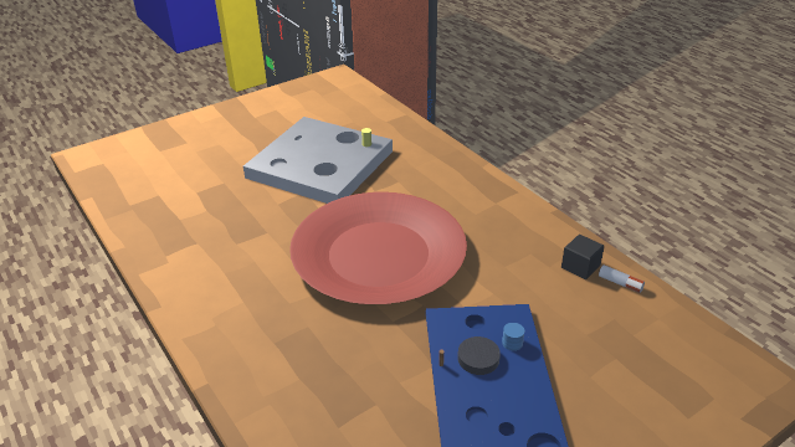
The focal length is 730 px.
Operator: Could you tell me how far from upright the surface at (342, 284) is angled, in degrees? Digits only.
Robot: 70
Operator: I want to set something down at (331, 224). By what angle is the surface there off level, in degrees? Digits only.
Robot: 20
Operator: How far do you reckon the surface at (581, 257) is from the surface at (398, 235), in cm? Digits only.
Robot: 22.6
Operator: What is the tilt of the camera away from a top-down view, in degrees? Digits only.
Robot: 52
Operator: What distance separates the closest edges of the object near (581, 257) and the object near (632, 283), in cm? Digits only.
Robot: 0.6
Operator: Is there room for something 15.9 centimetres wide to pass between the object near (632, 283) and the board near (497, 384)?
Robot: nope
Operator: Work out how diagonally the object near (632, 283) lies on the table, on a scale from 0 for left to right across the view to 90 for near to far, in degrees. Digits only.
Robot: 36
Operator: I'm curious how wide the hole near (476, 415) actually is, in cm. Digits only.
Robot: 2.1
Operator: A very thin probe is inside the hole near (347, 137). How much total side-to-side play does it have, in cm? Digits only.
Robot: 3.4
